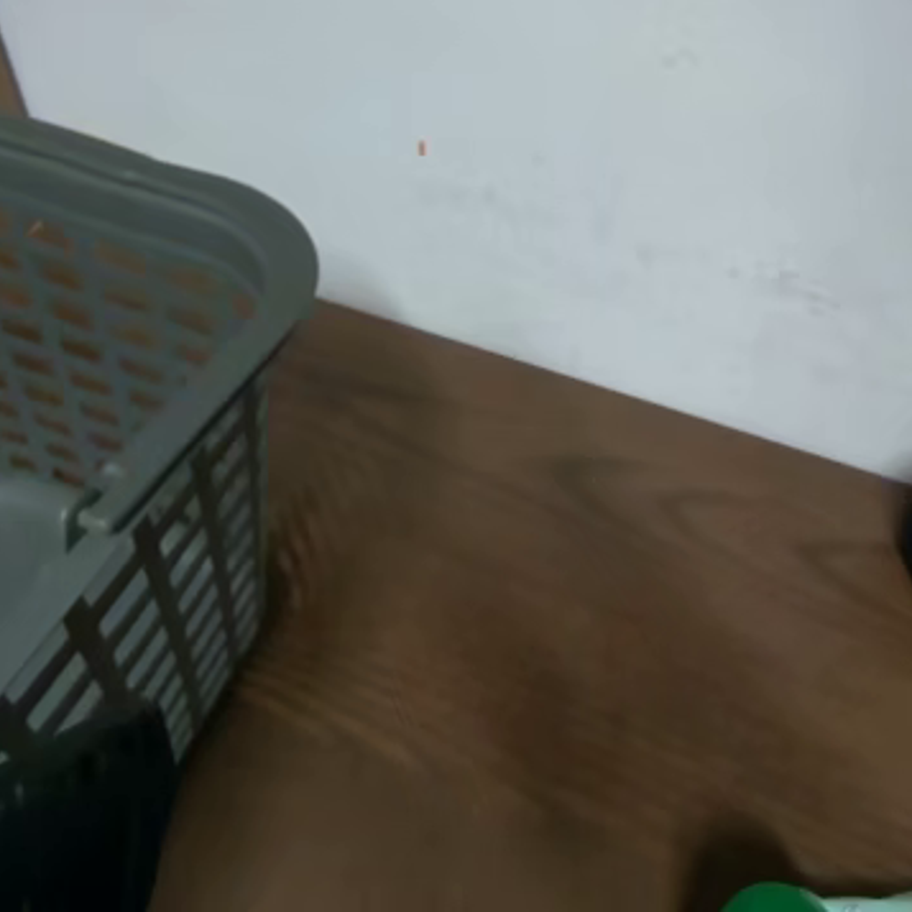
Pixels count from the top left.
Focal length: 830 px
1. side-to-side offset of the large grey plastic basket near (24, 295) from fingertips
Left by 0.269 m
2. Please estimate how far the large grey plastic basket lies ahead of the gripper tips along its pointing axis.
~0.333 m
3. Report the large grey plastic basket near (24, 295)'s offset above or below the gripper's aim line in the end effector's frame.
Down by 0.038 m
